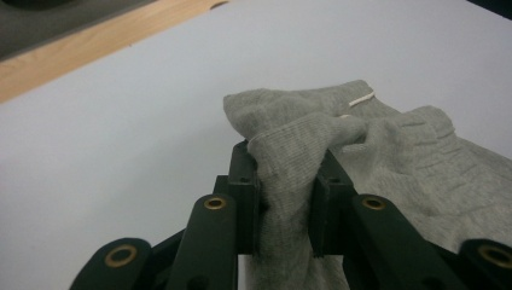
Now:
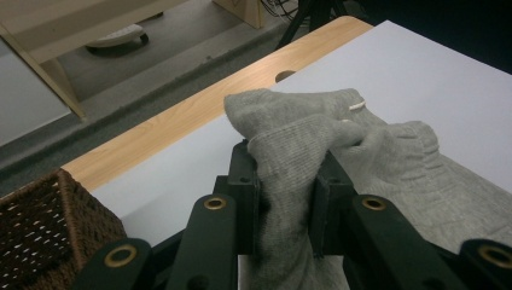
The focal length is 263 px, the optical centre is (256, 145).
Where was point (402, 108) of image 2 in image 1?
[369, 45]
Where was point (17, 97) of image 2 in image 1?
out of view
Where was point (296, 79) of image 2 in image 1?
[235, 7]
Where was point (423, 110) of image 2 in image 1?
[394, 48]
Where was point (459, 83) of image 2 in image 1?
[436, 20]
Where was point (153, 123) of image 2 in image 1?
[28, 61]
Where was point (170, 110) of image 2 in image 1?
[57, 44]
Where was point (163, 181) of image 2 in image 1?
[19, 138]
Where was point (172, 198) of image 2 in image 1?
[28, 163]
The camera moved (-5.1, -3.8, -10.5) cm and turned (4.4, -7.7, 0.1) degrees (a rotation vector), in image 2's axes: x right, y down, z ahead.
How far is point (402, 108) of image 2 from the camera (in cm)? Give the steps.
In image 1: (369, 45)
Lens distortion: small
Without the rotation = (369, 45) rotated by (-4.4, 7.7, -0.1) degrees = (410, 61)
Shift in y = 61 - 108 = -47 px
Pixels from centre = 61 - 145 = -84 px
Depth = (focal length * move down - pixels from centre * move ahead) / shift = (263 * (-3.8) - (-84) * (-10.5)) / (-47) = (-999.4 - 882) / (-47) = -1881.4 / (-47) = 40.0 cm
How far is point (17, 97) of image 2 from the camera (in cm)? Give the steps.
In image 1: out of view, so can't triangulate
Estimated depth ~ 113.8 cm
